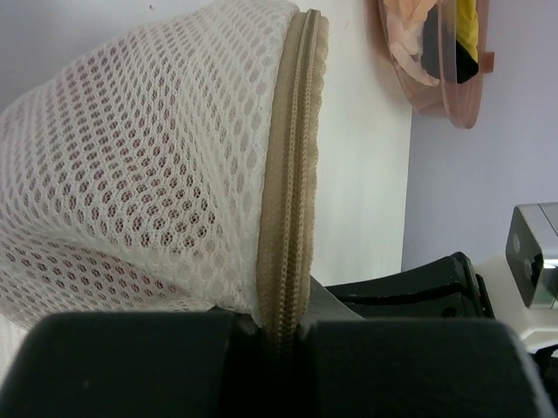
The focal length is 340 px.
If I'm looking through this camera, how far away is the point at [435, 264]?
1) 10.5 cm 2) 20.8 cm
2) 20.8 cm
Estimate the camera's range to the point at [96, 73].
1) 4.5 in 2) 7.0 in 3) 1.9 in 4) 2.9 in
1) 4.5 in
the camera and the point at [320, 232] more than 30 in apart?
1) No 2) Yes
1) No
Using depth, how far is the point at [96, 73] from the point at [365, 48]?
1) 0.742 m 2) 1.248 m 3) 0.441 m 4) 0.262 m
3) 0.441 m
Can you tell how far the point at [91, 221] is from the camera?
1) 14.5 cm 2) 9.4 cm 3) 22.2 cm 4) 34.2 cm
2) 9.4 cm
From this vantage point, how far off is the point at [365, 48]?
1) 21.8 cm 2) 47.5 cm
2) 47.5 cm
